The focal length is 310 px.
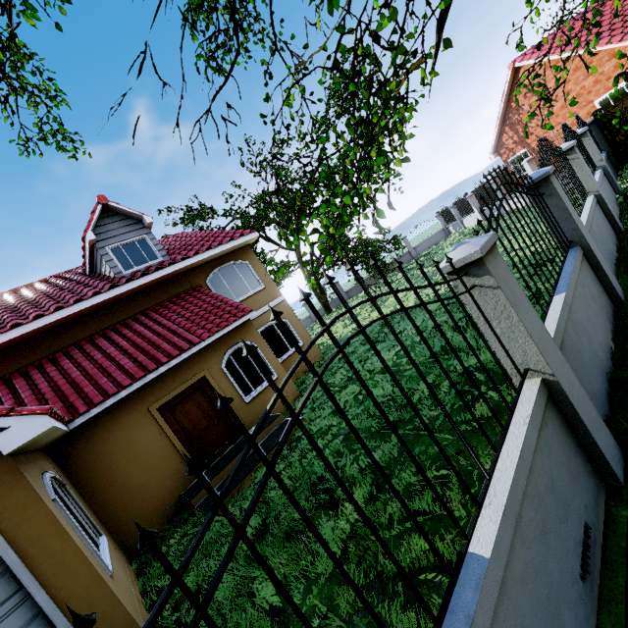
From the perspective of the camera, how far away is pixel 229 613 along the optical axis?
3734 mm

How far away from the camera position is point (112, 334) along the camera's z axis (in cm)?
963

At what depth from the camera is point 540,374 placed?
282cm

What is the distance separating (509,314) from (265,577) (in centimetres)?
422

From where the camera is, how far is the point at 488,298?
2797mm

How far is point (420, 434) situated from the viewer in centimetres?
484

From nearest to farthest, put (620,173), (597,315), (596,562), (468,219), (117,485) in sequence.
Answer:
(596,562)
(597,315)
(117,485)
(620,173)
(468,219)

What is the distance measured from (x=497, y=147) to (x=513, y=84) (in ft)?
14.6

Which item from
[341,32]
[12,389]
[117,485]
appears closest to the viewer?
[341,32]

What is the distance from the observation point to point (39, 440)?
4.43 meters

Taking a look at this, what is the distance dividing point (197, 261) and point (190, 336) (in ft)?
12.2

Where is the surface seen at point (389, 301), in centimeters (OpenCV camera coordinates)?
(406, -66, 1700)

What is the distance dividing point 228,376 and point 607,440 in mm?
8440

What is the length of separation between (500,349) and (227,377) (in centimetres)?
799

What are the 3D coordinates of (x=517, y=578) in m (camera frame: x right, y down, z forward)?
(1.20, 1.56, 1.85)

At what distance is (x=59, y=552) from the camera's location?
3744 mm

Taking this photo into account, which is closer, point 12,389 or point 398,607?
point 398,607

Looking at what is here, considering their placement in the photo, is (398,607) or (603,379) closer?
(398,607)

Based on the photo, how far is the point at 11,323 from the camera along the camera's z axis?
326 inches

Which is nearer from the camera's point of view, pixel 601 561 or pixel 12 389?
pixel 601 561

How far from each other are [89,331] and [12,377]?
6.84 ft

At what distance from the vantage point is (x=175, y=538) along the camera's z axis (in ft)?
22.4

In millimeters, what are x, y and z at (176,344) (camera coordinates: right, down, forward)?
(-3941, 884, 8977)
